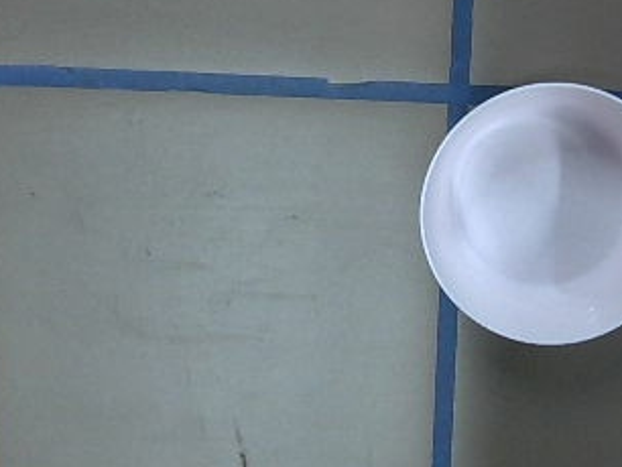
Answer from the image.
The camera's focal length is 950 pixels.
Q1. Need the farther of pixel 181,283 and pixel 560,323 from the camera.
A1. pixel 181,283

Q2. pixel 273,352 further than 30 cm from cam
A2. yes

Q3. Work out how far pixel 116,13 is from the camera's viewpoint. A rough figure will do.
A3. roughly 47 cm

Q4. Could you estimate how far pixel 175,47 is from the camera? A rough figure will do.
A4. roughly 47 cm

